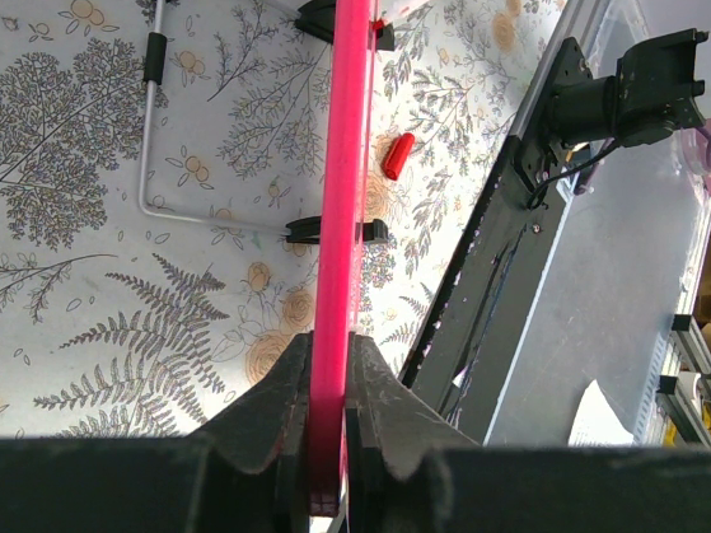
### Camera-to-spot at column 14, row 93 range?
25.9cm

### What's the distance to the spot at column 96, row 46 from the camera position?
28.5cm

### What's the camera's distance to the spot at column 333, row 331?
9.9cm

